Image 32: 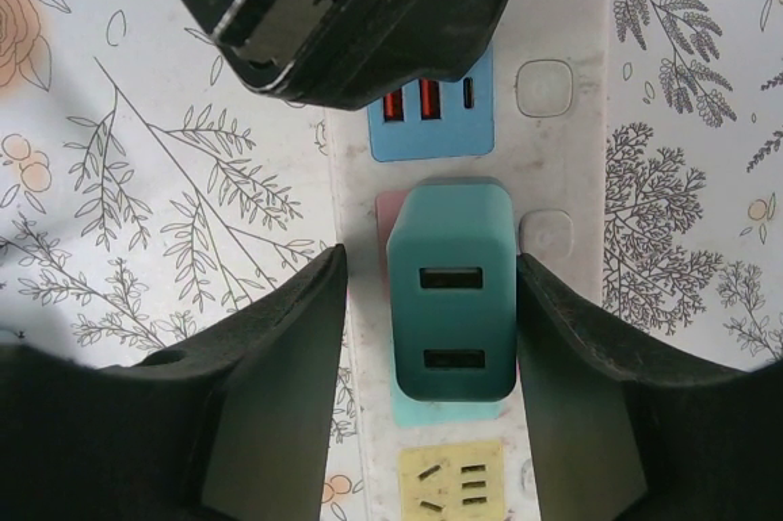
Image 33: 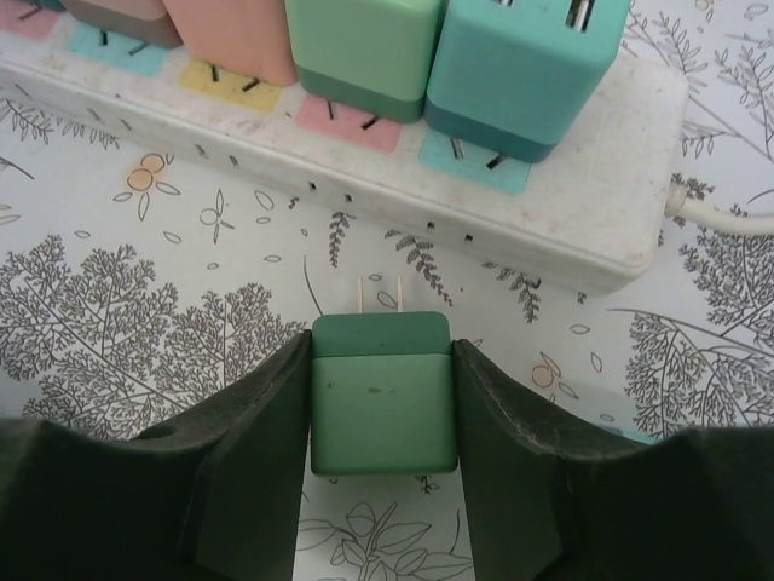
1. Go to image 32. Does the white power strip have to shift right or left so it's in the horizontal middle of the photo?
left
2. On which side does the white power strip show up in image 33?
right
